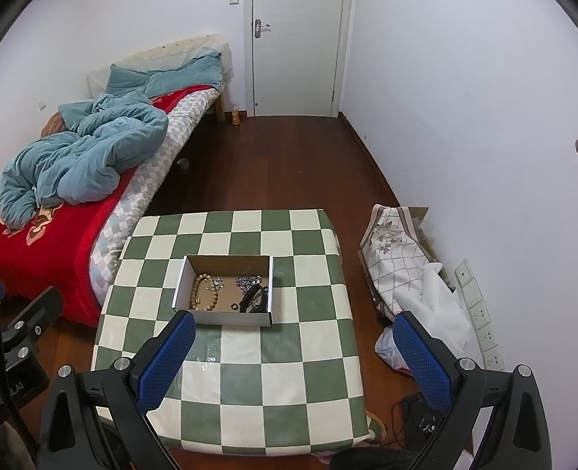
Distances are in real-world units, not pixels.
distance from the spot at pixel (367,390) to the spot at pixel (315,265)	0.57 metres.
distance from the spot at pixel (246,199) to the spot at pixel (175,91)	1.14 metres.
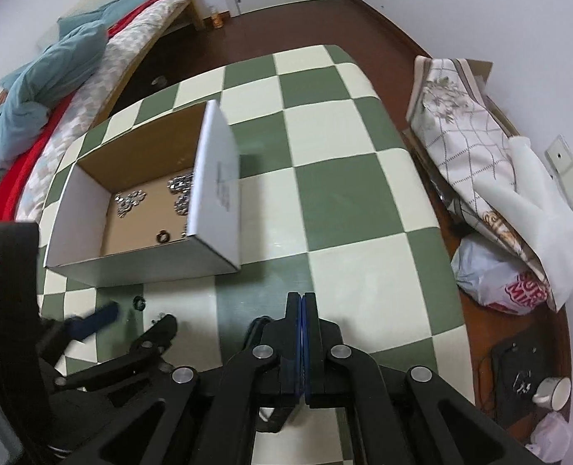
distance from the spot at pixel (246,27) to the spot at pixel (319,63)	1.67 metres.
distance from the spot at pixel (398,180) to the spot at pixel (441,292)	0.10 metres.
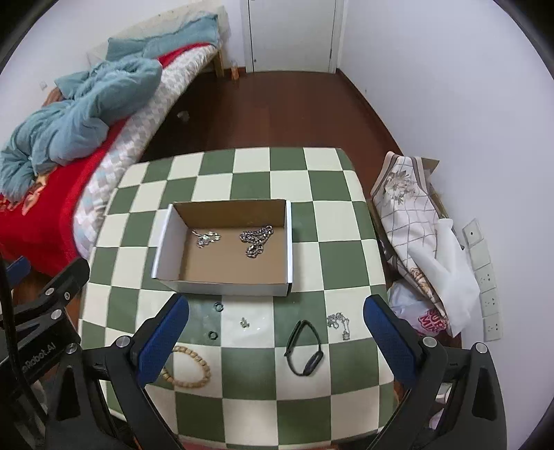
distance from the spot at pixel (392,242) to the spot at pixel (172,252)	0.64 metres.
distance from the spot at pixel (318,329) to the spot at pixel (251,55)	2.33 metres.
